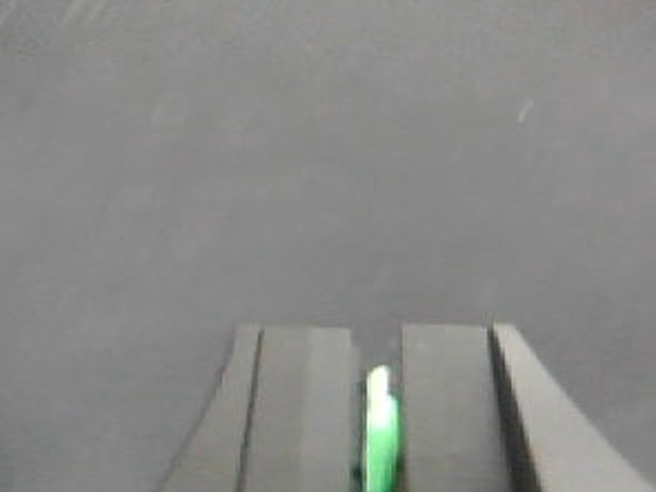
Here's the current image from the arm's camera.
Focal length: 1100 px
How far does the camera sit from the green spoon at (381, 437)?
About 0.099 metres

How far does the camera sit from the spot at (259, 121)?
About 0.484 metres

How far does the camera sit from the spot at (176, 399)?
About 0.423 metres

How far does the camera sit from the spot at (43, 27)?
About 0.525 metres

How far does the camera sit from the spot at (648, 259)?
About 0.430 metres

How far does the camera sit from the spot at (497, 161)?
About 0.460 metres

